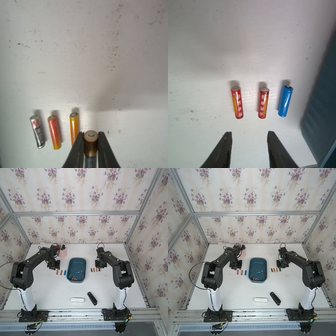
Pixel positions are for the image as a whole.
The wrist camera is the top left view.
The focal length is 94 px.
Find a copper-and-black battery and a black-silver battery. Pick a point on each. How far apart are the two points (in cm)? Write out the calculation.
Copper-and-black battery: at (90, 144), depth ~ 7.9 cm
Black-silver battery: at (38, 131), depth ~ 11.9 cm
Gap in the image plane ~ 6.6 cm
Depth gap = 11.9 - 7.9 = 4.0 cm
Straight-line distance = sqrt(gap in the image plane**2 + depth gap**2) = sqrt(6.6**2 + 4.0**2) = 7.7 cm
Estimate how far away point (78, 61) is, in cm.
10.4
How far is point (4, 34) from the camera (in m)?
0.101
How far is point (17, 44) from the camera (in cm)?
10.2
